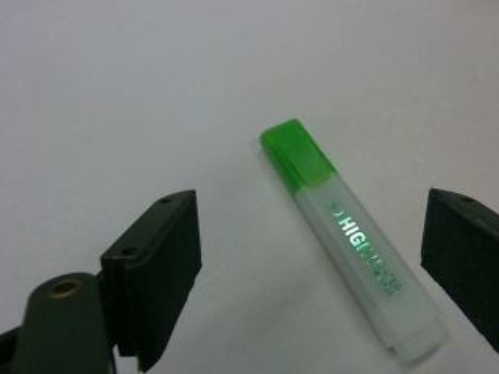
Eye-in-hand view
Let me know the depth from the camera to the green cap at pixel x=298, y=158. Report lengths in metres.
Approximately 0.18 metres

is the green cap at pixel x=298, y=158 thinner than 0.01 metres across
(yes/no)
No

